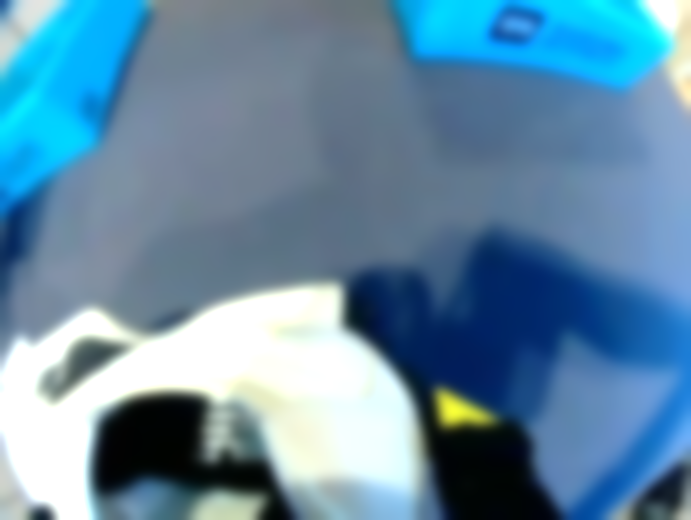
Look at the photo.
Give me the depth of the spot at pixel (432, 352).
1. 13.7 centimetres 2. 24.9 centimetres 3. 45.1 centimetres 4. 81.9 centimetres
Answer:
2. 24.9 centimetres
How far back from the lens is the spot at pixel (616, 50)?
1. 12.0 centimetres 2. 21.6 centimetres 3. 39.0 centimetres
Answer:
2. 21.6 centimetres
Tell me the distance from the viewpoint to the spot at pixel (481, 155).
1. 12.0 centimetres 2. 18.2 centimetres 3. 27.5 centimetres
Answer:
3. 27.5 centimetres
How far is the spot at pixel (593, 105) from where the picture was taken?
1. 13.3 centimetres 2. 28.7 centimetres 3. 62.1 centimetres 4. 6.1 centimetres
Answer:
2. 28.7 centimetres
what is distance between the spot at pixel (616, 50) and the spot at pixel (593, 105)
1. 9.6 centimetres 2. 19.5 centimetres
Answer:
1. 9.6 centimetres
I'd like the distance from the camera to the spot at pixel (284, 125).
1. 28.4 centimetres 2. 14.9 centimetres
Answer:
1. 28.4 centimetres
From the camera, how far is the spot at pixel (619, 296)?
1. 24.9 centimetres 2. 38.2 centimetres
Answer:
1. 24.9 centimetres
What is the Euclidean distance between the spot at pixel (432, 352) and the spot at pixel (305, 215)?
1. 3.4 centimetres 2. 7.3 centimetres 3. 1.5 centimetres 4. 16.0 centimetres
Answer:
4. 16.0 centimetres
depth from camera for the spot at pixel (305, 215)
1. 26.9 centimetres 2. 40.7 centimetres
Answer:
1. 26.9 centimetres
